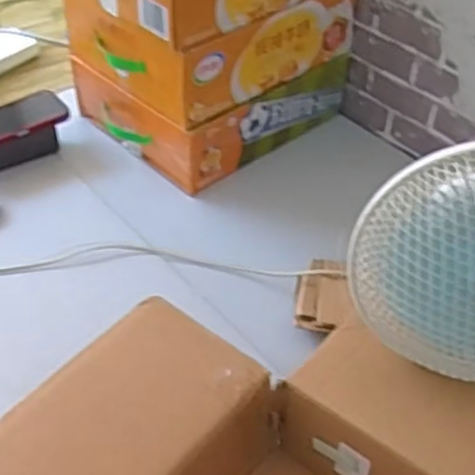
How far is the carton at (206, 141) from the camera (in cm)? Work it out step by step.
Endpoints: (76, 101), (342, 101)
True size: about 40.0 cm
Size in the image = 342 - 76 = 266 px
Focal length: about 720 px
Distance = focal length * true size / size in the image = 720 * 40.0 / 266 = 108.3 cm
